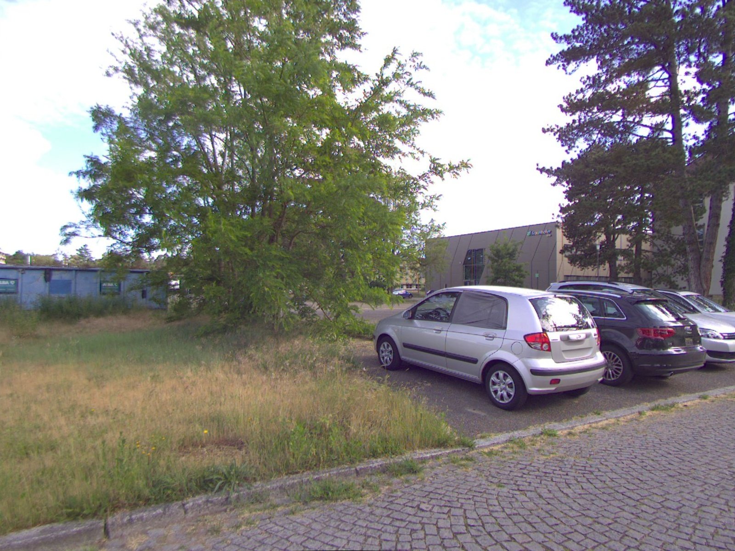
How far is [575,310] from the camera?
6.37m

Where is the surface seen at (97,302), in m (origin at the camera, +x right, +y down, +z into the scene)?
(-8.02, 0.79, 13.12)

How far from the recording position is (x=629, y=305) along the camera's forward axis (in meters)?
7.36

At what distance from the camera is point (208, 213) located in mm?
8116

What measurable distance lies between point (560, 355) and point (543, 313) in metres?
1.35

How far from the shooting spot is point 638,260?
1718 inches

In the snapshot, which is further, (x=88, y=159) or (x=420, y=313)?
(x=88, y=159)

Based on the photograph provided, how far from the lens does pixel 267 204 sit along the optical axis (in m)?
11.8

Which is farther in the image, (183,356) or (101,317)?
(101,317)

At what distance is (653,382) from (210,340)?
25.9ft

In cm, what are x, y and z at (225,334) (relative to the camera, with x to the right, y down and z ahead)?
(-283, 112, 889)

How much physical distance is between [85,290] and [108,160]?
30.3ft

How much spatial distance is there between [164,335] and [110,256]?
4.83 metres

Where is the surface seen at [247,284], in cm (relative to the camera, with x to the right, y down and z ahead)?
(-209, 16, 779)

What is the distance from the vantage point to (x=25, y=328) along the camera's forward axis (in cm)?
995

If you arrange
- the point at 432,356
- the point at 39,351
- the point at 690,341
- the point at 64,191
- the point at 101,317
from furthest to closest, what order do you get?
the point at 101,317, the point at 64,191, the point at 39,351, the point at 690,341, the point at 432,356

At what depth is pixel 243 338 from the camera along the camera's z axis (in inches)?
349

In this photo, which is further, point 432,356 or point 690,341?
point 690,341

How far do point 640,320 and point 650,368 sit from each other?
27.2 inches

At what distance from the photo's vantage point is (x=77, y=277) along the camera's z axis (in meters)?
15.3

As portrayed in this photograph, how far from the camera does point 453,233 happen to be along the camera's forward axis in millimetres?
77698

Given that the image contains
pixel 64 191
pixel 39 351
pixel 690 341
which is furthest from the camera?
pixel 64 191

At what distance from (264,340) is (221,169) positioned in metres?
3.29
